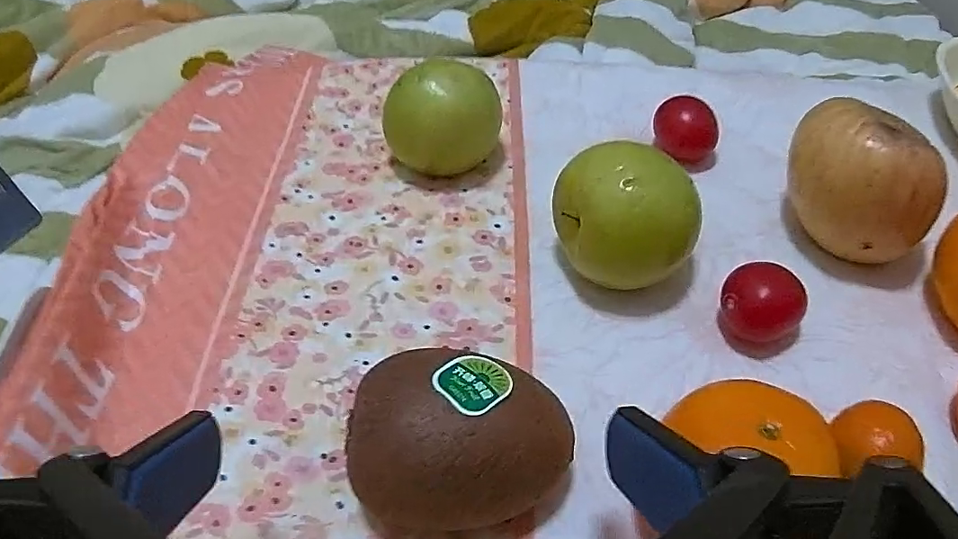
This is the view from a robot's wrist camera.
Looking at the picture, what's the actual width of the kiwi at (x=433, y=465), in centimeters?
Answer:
Approx. 6.2 centimeters
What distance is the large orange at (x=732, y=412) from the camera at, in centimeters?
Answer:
Approx. 15.7 centimeters
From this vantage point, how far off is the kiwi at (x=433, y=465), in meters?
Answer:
Approx. 0.165 meters
